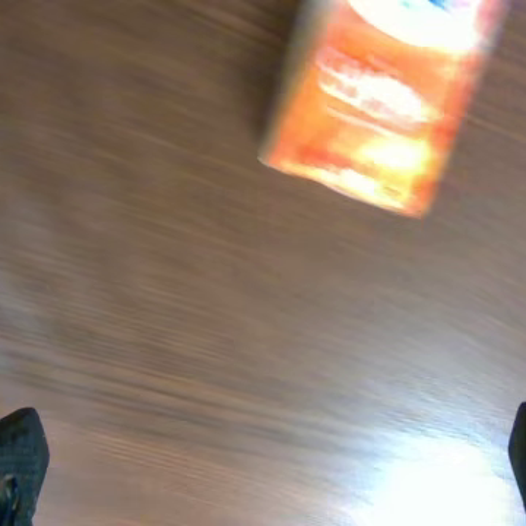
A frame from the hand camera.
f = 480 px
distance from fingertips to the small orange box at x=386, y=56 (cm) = 11
